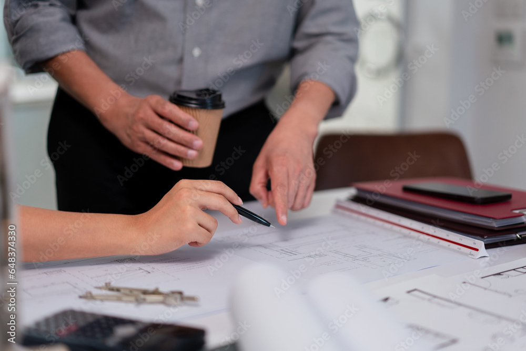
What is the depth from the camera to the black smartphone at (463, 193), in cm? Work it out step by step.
Edges: (405, 184), (507, 200)
Physical size across the line of sight ~ 20.6 cm
Size in pixels = sqrt((507 - 405)**2 + (200 - 184)**2) = 103 px
Focal length ~ 490 px
Depth = focal length * physical size / size in pixels = 490 * 20.6 / 103 = 98.0 cm
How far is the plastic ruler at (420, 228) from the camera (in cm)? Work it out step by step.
Edges: (336, 203), (487, 253)
Physical size across the line of sight ~ 30.1 cm
Size in pixels = sqrt((487 - 336)**2 + (253 - 203)**2) = 159 px
Depth = focal length * physical size / size in pixels = 490 * 30.1 / 159 = 92.8 cm
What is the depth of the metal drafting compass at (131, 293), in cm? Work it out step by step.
Edges: (86, 291), (198, 300)
Physical size across the line of sight ~ 13.5 cm
Size in pixels = sqrt((198 - 86)**2 + (300 - 291)**2) = 112 px
Depth = focal length * physical size / size in pixels = 490 * 13.5 / 112 = 59.1 cm
